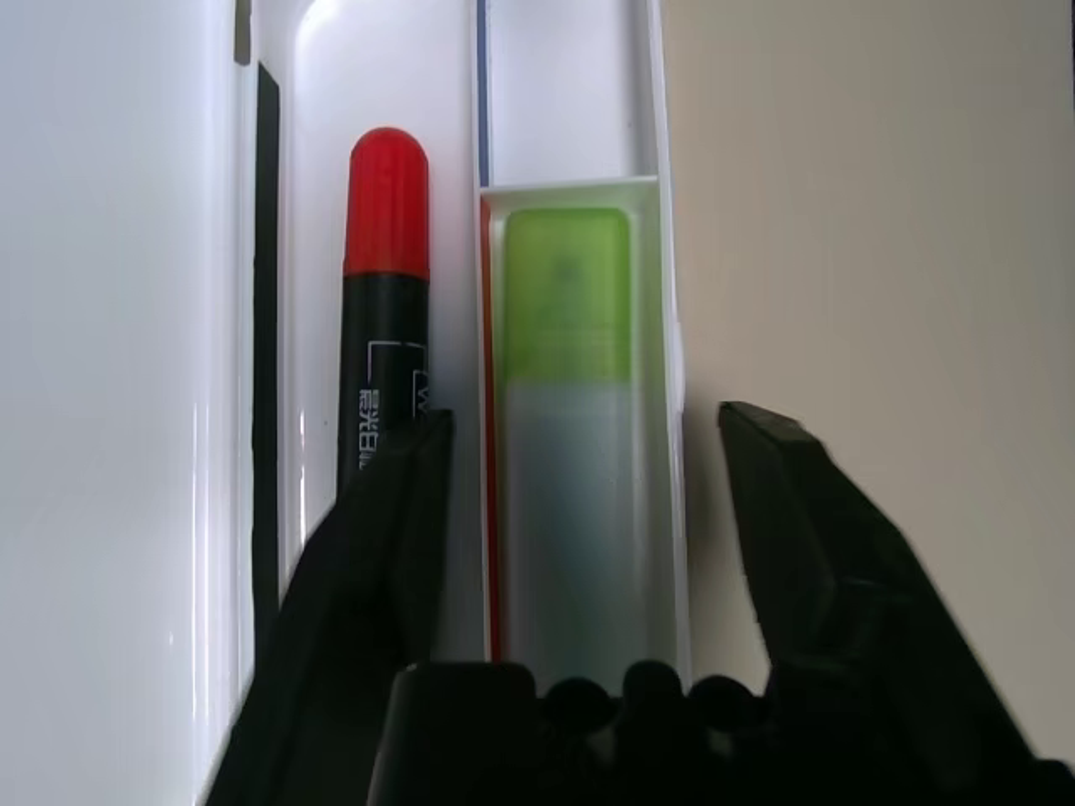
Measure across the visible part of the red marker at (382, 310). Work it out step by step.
True size ~ 1.7 cm
Edge pixels: (343, 309), (427, 312)
Apparent size = sqrt((427 - 343)**2 + (312 - 309)**2) = 84 px
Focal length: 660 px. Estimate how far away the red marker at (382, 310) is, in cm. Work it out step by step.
Depth = focal length * true size / apparent size = 660 * 1.7 / 84 = 13.4 cm
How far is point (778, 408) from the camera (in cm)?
13.5
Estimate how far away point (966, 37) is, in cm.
13.5
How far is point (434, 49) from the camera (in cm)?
14.3
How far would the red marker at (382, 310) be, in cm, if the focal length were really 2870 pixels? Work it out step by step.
Depth = focal length * true size / apparent size = 2870 * 1.7 / 84 = 58.1 cm
